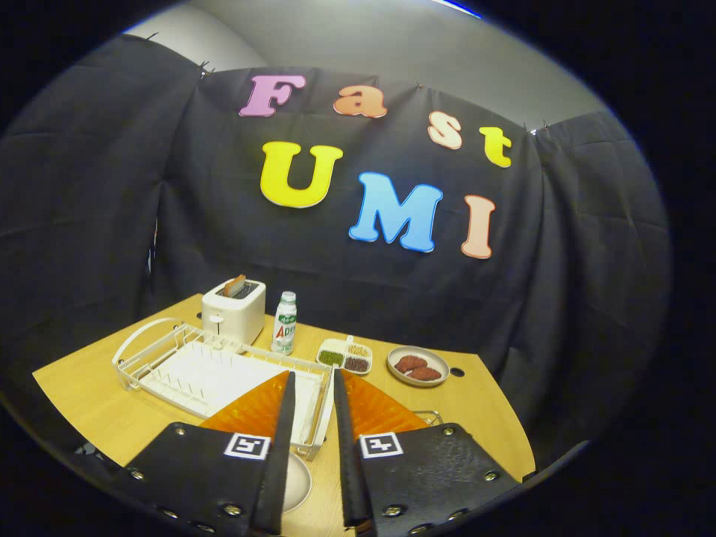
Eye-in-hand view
**Question:** Guess how far the spot at pixel column 262, row 105 is from the lens. (in inches) A rough figure will do. Format: JSON
**Answer:** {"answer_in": 30}

**Question:** Looking at this photo, what's the depth of the spot at pixel column 309, row 341 (inches)? A rough figure will do. Format: JSON
**Answer:** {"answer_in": 28}

**Question:** How far is the spot at pixel column 262, row 105 to the spot at pixel column 476, row 335 (inches)? A rough figure will do. Format: JSON
**Answer:** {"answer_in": 60}

**Question:** Does the spot at pixel column 178, row 338 or the spot at pixel column 198, row 182 sit farther from the camera? Format: JSON
**Answer:** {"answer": "spot at pixel column 198, row 182"}

**Question:** Find the depth of the spot at pixel column 476, row 335. (in inches) A rough figure will do. Format: JSON
**Answer:** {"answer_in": 41}

**Question:** Work out which of the spot at pixel column 109, row 275 and the spot at pixel column 201, row 150 is closer to the camera. Format: JSON
**Answer:** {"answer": "spot at pixel column 109, row 275"}

**Question:** For the log: distance between the spot at pixel column 109, row 275 and the spot at pixel column 178, row 338 (inches)? A rough figure will do. Format: JSON
**Answer:** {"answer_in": 19}

